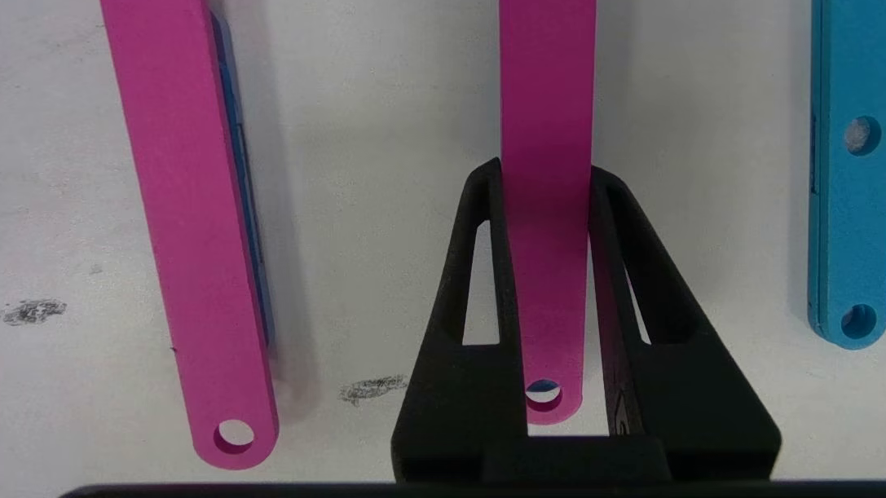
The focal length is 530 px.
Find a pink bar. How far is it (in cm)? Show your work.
Position in the image: (546, 98)
Edges: (502, 168), (590, 168)
Size in pixels = 590 − 502 = 88 px
Actual size ≈ 1.8 cm
Distance = focal length × actual size ÷ size in pixels = 530 × 1.8 ÷ 88 = 10.8 cm
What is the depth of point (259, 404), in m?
0.128
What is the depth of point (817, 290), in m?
0.144
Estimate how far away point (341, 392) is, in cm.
14.2
